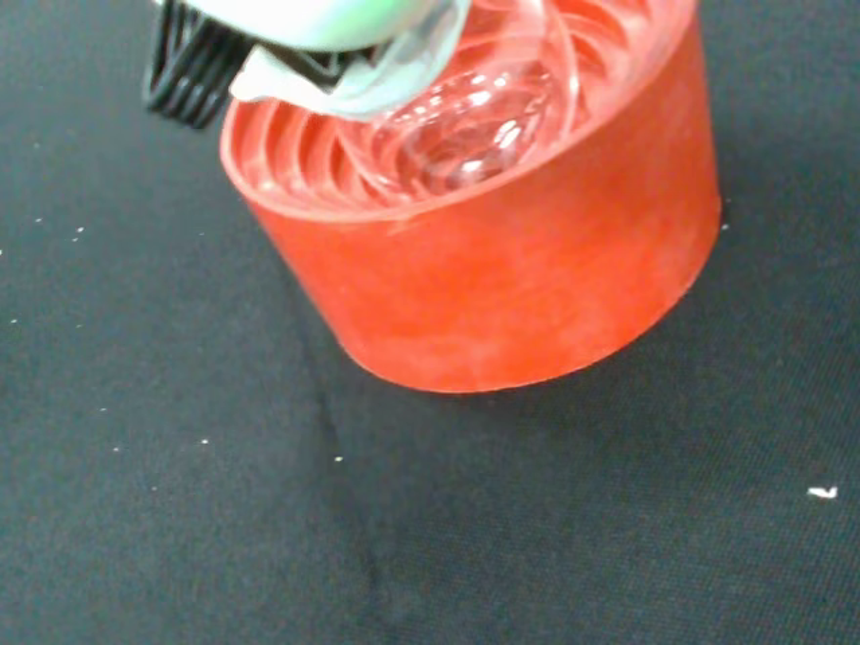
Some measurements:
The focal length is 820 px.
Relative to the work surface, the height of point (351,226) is 5.0 centimeters.
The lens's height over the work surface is 13.5 centimeters.
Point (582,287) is 2.3 centimeters above the work surface.
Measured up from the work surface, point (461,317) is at 2.5 centimeters.
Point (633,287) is 1.5 centimeters above the work surface.
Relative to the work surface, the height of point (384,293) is 3.3 centimeters.
